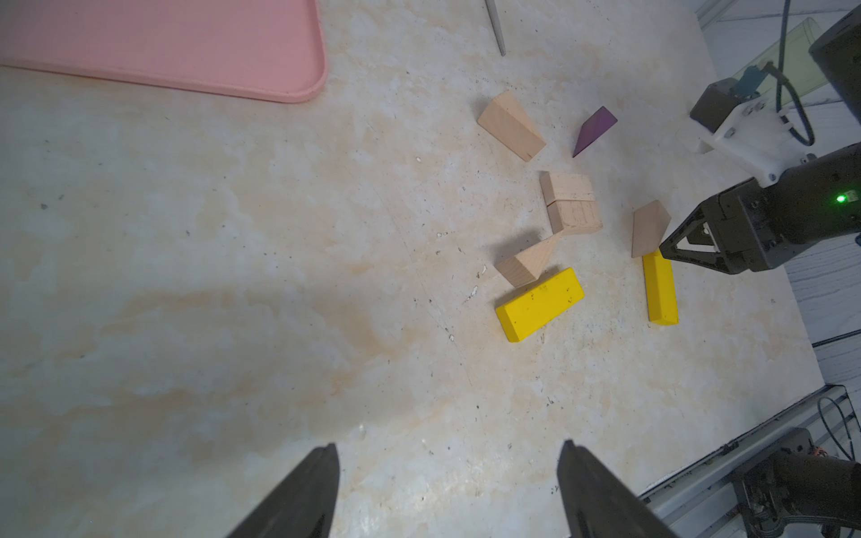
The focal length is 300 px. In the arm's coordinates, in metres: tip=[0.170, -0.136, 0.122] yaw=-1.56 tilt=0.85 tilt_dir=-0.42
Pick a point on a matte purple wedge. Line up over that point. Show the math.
Matte purple wedge: pixel (593, 130)
Where the gripper would land: (360, 409)
Gap right in the image ≈ 0.229 m
Gap up in the image ≈ 0.258 m
Image right, in the arm's axes = (cos(yaw), sin(yaw)) = (cos(-1.56), sin(-1.56)) = (0.011, -1.000)
Image up, in the arm's axes = (-sin(yaw), cos(yaw)) = (1.000, 0.011)
Move = gap right * image right + gap up * image up = 0.229 * (0.011, -1.000) + 0.258 * (1.000, 0.011) = (0.261, -0.226) m
New position = tip + move = (0.170, -0.136) + (0.261, -0.226) = (0.431, -0.362) m
Distance to move = sqrt(0.261^2 + (-0.226)^2) = 0.345 m
Already lined up (within 0.02 m)? 0.345 >= 0.02, so no
